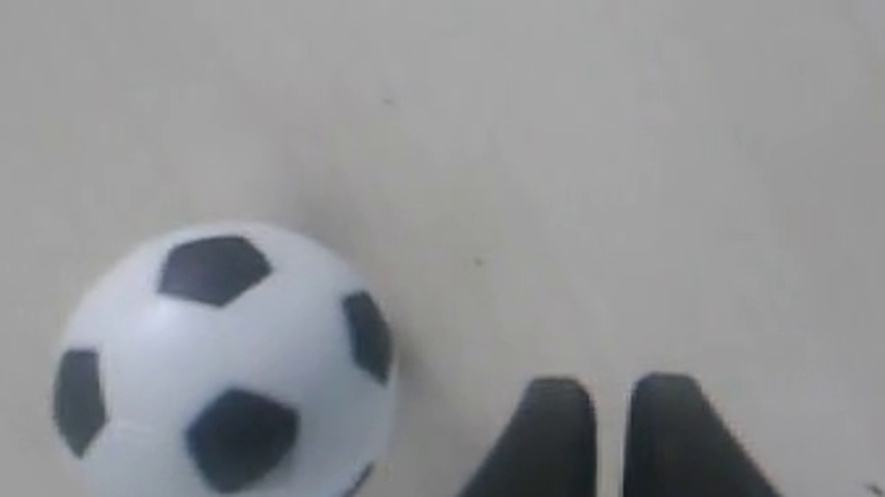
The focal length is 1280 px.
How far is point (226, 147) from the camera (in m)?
0.153
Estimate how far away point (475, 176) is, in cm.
14.4
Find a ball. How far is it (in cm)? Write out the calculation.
Pixel: (229, 391)
Endpoints: (53, 389), (394, 389)
Size in pixels = 394 − 53 = 341 px
Actual size ≈ 3.2 cm
Depth = focal length × actual size / size in pixels = 1280 × 3.2 / 341 = 12.0 cm
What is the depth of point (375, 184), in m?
0.148
